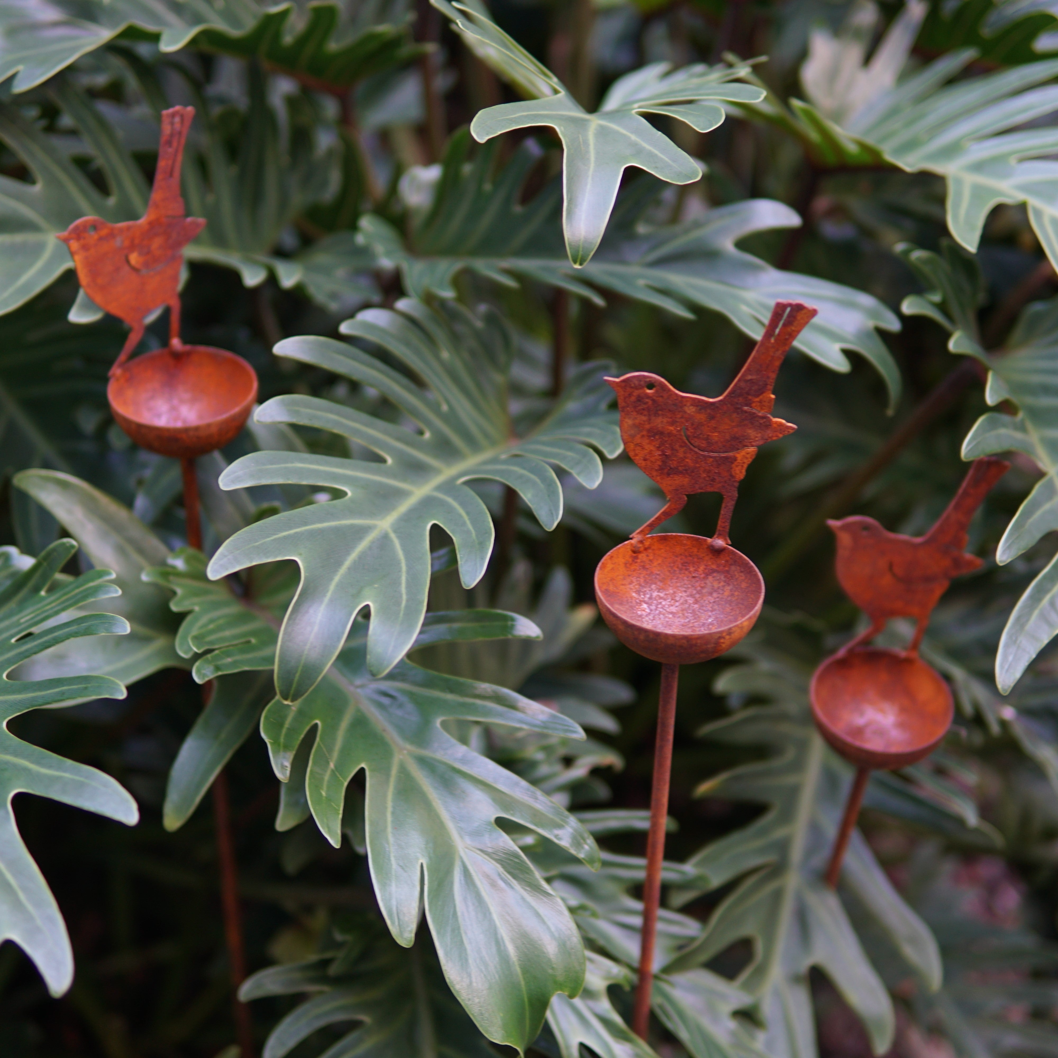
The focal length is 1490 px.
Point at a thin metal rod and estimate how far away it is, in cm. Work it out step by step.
Location: (657, 846)
Endpoints: (641, 1036), (670, 665)
Size in the image = √((670 - 641)² + (1036 - 665)²) = 372 px
Actual size ≈ 17.6 cm
Distance from the camera = focal length · actual size / size in the image = 1490 · 17.6 / 372 = 70.5 cm
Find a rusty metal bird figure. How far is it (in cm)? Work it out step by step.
Location: (140, 247)
Endpoints: (110, 372), (182, 107)
Size in the image = √((182 - 110)² + (372 - 107)²) = 275 px
Actual size ≈ 13.6 cm
Distance from the camera = focal length · actual size / size in the image = 1490 · 13.6 / 275 = 73.7 cm
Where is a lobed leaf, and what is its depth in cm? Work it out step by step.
Location: (626, 256)
Endpoints: (364, 218), (897, 324)
Size in the image = √((897 - 364)² + (324 - 218)²) = 543 px
Actual size ≈ 33.1 cm
Distance from the camera = focal length · actual size / size in the image = 1490 · 33.1 / 543 = 90.8 cm
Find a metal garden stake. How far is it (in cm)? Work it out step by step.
Location: (685, 566)
Endpoints: (637, 1032), (780, 302)
Size in the image = √((780 - 637)² + (1032 - 302)²) = 744 px
Actual size ≈ 32.8 cm
Distance from the camera = focal length · actual size / size in the image = 1490 · 32.8 / 744 = 65.7 cm
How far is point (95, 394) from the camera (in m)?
0.970
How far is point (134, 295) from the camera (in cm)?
74.5
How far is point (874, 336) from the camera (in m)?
0.843
